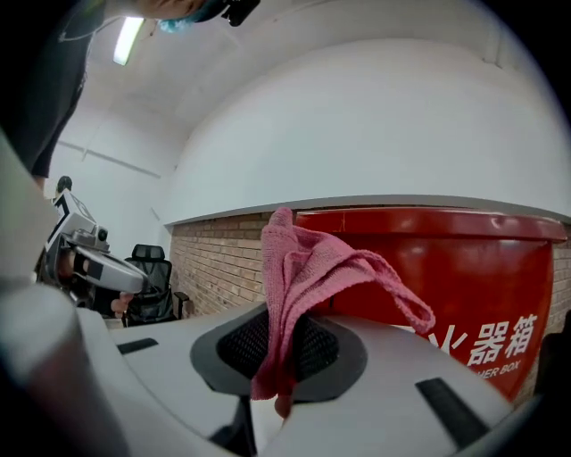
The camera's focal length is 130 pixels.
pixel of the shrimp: not in the image
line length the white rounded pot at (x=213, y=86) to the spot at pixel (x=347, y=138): not in view
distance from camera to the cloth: 8.8 centimeters
